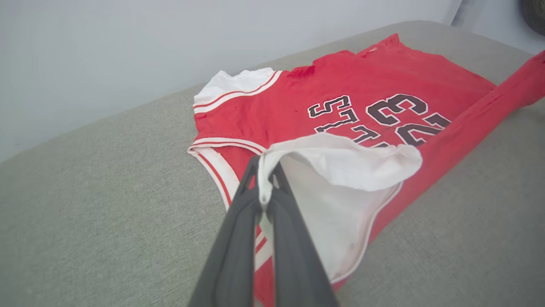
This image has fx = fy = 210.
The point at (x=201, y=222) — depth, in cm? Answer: Roughly 20.3 cm.
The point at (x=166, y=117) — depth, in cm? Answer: Roughly 33.1 cm.
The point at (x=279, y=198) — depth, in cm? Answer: Roughly 7.7 cm.
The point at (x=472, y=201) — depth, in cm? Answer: Roughly 20.2 cm.
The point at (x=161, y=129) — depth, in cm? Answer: Roughly 30.7 cm.
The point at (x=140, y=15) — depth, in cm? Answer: Roughly 41.6 cm.
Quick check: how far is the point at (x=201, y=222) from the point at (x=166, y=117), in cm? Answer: Roughly 20.2 cm.
